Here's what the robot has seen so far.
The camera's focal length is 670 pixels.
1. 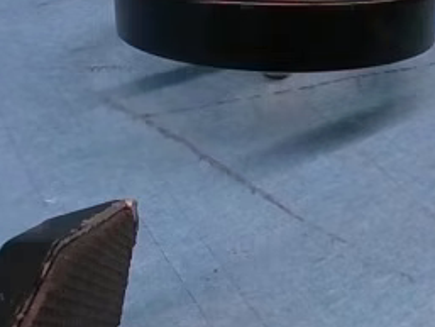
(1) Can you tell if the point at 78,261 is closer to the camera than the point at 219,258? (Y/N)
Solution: Y
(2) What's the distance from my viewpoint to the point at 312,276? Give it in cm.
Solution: about 13.8 centimetres
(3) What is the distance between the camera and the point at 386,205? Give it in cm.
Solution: about 15.3 centimetres
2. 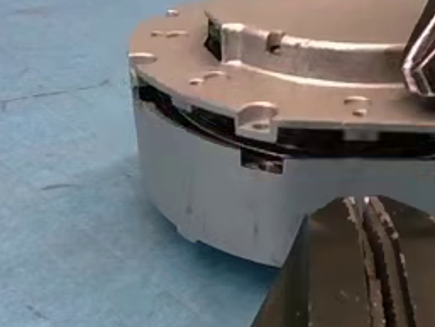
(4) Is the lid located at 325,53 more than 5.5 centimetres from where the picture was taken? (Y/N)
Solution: Y
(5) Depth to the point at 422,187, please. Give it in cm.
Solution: about 11.9 centimetres
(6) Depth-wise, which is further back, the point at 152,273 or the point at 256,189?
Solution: the point at 152,273
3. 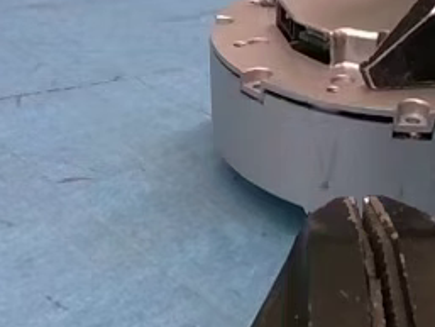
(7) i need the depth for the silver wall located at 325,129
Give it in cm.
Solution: about 13.5 centimetres
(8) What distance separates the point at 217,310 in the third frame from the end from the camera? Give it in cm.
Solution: about 13.3 centimetres
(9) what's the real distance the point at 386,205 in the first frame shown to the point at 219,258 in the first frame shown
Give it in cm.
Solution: about 4.2 centimetres
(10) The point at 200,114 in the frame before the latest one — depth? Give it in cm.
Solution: about 12.9 centimetres
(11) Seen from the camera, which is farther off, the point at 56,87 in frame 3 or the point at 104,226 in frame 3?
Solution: the point at 56,87 in frame 3
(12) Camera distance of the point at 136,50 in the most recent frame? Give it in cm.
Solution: about 26.9 centimetres
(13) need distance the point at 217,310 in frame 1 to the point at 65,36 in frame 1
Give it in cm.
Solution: about 11.5 centimetres
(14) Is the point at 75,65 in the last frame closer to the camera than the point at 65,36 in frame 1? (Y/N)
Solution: N
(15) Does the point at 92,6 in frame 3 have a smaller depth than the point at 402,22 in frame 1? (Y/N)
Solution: N
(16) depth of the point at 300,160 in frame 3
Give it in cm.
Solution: about 14.3 centimetres
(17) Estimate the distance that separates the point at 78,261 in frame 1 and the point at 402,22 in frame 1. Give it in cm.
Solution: about 10.2 centimetres
